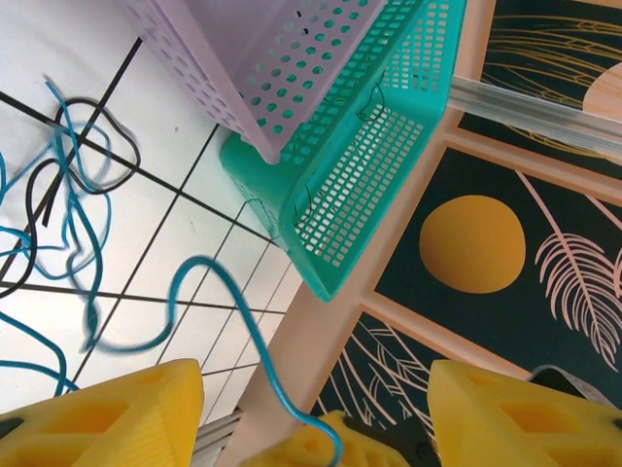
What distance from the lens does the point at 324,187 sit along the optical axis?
0.542 meters

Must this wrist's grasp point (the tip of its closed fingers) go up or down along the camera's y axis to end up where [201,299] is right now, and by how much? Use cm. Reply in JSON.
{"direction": "down", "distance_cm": 3.7}

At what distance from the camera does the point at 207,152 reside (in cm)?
33.4

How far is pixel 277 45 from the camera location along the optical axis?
31.6cm

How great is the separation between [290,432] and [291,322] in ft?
0.643

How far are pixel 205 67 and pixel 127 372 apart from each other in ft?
1.015

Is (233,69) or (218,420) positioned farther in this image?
(218,420)

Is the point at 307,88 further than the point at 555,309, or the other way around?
the point at 555,309

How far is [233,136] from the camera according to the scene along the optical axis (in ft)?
1.113

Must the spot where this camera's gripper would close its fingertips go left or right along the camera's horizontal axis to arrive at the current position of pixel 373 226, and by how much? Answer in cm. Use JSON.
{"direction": "right", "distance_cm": 8.6}

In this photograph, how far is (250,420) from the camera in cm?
71.9

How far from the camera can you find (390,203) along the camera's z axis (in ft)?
1.746

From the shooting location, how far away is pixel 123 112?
0.821 feet

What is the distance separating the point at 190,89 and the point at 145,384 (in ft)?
0.769

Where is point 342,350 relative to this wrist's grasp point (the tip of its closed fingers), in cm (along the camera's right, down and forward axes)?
(6.0, 17.6, 60.7)

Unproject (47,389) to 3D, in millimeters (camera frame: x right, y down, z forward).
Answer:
(-204, 120, 296)

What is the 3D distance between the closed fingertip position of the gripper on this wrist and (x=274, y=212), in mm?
203

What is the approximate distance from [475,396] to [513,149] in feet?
2.406

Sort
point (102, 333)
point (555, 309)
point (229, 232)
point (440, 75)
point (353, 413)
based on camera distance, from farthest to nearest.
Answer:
point (353, 413) > point (555, 309) > point (440, 75) > point (229, 232) > point (102, 333)

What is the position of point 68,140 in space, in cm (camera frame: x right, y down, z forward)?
(-14.4, -5.7, 22.8)

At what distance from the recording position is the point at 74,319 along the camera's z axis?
0.949 feet

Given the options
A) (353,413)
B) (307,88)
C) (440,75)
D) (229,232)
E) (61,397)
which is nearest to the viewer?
(61,397)

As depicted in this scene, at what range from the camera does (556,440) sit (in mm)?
58

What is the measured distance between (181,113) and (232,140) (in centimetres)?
5.6

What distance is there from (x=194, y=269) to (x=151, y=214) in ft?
0.323

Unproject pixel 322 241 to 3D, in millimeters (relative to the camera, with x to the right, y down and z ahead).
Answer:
(17, 8, 515)

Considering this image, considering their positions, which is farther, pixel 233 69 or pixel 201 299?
pixel 201 299
